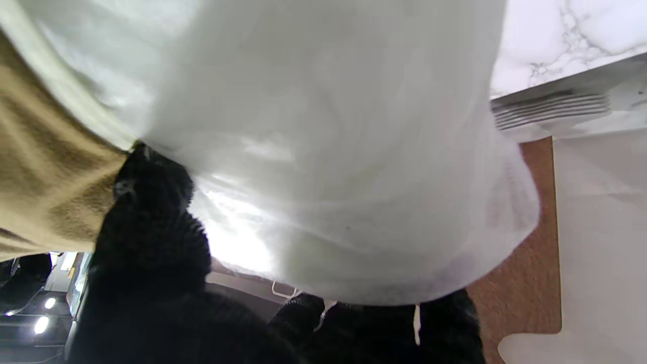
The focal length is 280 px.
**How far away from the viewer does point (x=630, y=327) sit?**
0.254 m

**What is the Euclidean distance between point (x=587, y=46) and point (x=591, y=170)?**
0.133 m

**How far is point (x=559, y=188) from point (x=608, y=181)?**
0.042 m

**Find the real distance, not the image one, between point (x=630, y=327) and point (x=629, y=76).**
0.277 m

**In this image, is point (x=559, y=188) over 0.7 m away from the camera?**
No

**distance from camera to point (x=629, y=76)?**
0.312 m

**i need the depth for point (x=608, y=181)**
0.297 m

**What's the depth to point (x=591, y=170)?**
0.310 m

